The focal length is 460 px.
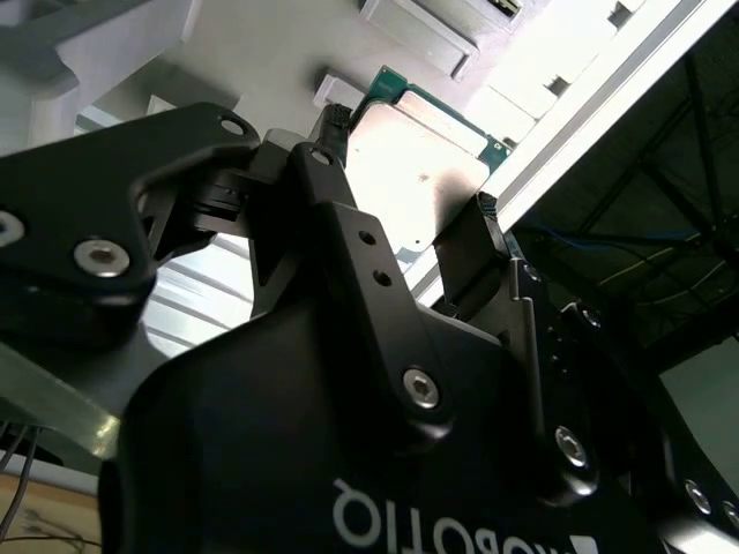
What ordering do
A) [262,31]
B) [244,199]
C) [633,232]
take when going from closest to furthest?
1. [244,199]
2. [262,31]
3. [633,232]

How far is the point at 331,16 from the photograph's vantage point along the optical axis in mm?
219

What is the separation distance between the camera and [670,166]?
113.1cm

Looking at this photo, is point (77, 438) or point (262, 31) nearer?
point (77, 438)

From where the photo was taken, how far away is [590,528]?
7.7 centimetres

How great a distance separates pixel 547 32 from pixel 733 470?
122.2cm

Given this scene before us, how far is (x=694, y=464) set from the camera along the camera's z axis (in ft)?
0.32

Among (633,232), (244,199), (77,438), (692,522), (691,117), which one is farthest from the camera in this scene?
(633,232)

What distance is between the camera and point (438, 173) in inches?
5.87

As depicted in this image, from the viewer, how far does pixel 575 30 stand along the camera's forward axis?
22.8 cm

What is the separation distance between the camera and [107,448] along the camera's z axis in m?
0.06

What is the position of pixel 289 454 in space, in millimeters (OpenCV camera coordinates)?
(-10, 24, 61)

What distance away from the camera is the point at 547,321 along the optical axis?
10.7cm

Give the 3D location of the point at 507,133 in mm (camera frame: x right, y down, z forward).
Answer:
(82, -83, 265)

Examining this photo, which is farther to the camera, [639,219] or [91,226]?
[639,219]

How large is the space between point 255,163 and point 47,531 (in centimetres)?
122.9

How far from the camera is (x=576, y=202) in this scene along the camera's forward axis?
120.2 centimetres

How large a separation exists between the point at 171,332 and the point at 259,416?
356 millimetres

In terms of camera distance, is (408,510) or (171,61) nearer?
(408,510)

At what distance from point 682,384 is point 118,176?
1411mm

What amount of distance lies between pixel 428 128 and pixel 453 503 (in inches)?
4.39

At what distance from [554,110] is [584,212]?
1082 mm

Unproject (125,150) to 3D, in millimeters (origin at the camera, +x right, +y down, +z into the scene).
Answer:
(-44, -23, 83)
